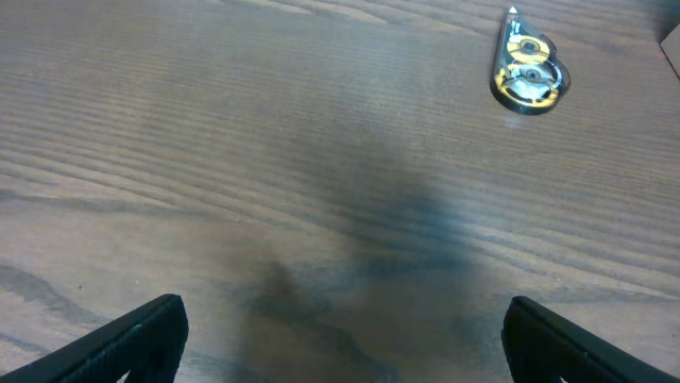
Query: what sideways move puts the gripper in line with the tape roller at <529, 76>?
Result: 12.3 cm to the right.
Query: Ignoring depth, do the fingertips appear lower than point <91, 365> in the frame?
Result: No.
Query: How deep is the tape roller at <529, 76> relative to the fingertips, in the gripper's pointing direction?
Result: 16.5 cm.
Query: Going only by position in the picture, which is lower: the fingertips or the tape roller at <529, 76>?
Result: The fingertips.
